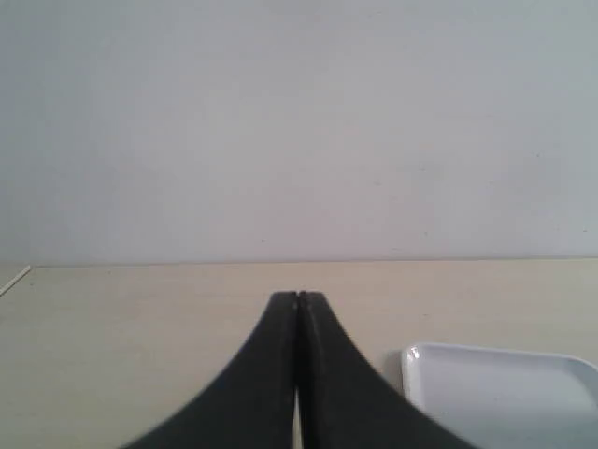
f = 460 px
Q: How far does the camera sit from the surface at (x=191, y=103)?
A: Approximately 614 mm.
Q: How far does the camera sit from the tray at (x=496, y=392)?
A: Approximately 440 mm.
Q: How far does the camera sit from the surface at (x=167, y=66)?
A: Approximately 594 mm.
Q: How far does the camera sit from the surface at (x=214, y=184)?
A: Approximately 661 mm.
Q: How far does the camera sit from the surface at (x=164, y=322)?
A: Approximately 556 mm.
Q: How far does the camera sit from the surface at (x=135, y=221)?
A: Approximately 679 mm.
